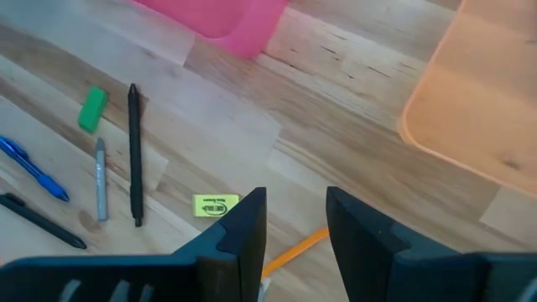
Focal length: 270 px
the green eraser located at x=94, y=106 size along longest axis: 5 cm
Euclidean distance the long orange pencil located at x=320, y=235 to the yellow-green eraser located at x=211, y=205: 10 cm
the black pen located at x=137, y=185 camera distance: 28 cm
